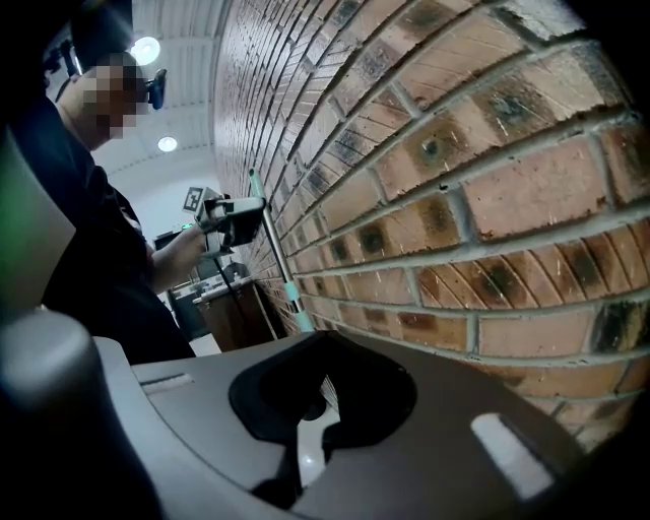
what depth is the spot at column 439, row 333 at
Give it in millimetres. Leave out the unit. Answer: 142
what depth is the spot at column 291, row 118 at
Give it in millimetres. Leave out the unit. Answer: 228
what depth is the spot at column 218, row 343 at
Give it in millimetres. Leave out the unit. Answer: 831
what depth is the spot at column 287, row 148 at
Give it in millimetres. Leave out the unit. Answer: 274
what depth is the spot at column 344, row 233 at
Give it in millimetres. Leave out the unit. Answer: 225
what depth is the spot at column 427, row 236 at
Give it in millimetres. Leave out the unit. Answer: 130
